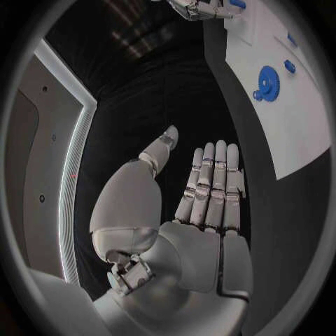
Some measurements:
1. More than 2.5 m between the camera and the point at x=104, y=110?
No.
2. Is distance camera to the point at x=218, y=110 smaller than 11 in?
No.
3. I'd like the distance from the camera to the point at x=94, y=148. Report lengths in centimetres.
Approximately 107.2 cm.
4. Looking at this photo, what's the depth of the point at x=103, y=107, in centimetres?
Approximately 122.2 cm.
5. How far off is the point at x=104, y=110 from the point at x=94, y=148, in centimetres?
Approximately 53.0 cm.
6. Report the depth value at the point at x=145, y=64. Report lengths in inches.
Approximately 40.9 in.
